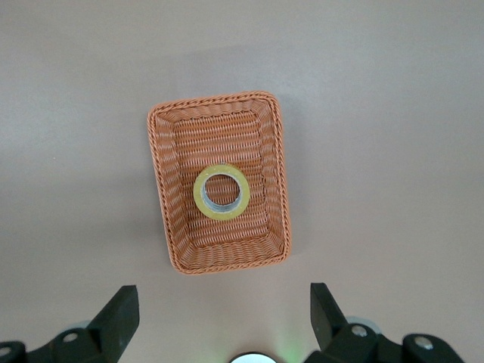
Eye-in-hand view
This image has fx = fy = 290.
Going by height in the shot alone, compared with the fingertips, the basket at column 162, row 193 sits higher.
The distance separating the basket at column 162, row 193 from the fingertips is 42.1 centimetres.
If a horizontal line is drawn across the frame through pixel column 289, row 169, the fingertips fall below it.
